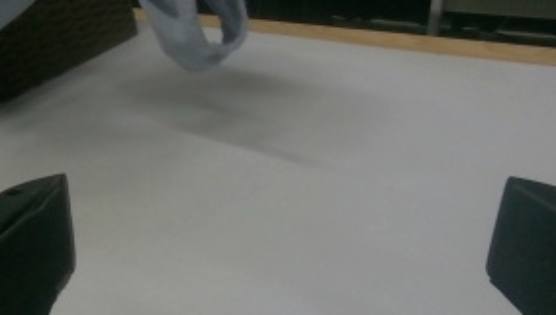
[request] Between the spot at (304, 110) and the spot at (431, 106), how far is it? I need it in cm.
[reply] 10.0 centimetres or so.
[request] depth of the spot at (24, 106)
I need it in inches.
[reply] About 15.6 inches.
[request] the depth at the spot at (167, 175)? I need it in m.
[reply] The depth is 0.296 metres.
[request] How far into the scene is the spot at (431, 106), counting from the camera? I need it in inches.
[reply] It's about 13.8 inches away.
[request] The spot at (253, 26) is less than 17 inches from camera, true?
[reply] No
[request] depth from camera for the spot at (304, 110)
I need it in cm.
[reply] I'd estimate 35.8 centimetres.
